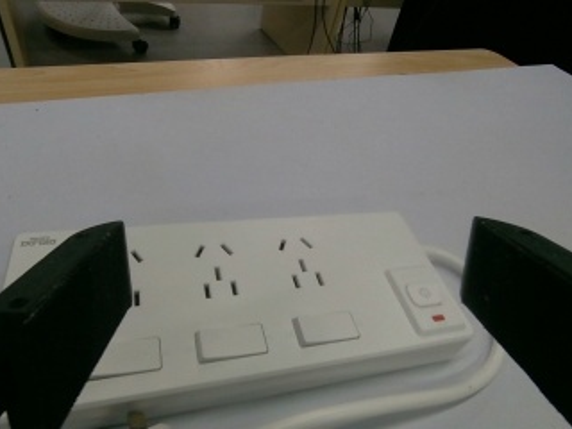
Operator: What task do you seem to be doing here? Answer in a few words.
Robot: Probably operating a power strip
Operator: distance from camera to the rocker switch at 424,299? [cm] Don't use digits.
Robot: Twenty centimetres.
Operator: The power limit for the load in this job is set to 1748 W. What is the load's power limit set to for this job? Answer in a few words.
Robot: 1748 W
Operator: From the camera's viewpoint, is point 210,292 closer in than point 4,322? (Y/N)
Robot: N.
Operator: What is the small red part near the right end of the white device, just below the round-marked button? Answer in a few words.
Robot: Probably an indicator light
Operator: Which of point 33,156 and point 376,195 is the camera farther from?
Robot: Point 376,195.
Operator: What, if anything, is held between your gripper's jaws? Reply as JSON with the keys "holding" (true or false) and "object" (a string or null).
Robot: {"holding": false, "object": null}
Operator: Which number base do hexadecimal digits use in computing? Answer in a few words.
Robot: Base 16
